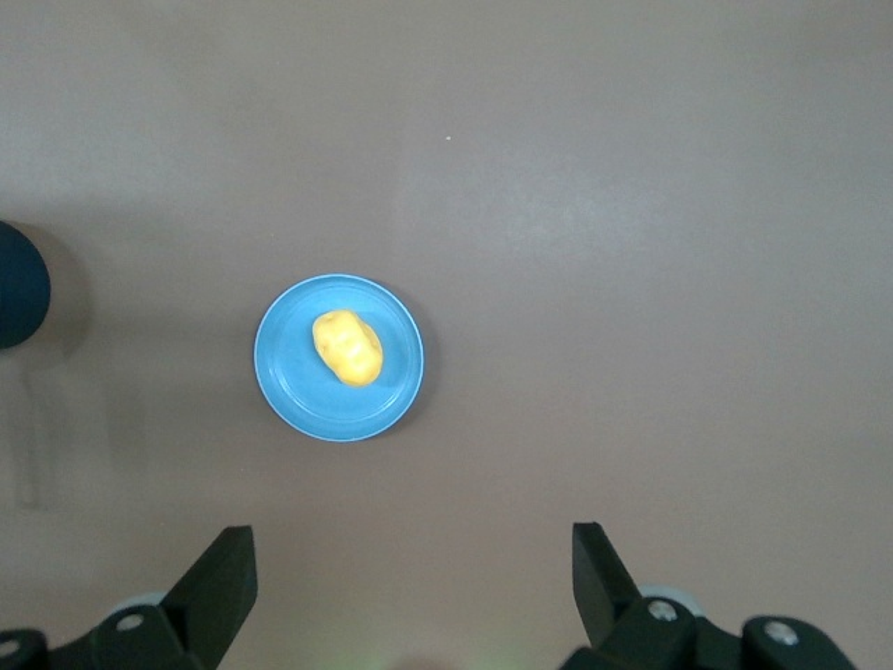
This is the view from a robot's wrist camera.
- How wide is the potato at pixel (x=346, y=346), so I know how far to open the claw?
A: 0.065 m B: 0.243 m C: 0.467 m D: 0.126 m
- A
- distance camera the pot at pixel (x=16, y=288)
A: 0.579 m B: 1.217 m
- A
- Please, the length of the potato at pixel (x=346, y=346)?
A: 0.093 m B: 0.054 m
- A
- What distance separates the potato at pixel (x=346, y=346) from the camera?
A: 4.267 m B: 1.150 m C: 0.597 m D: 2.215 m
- C
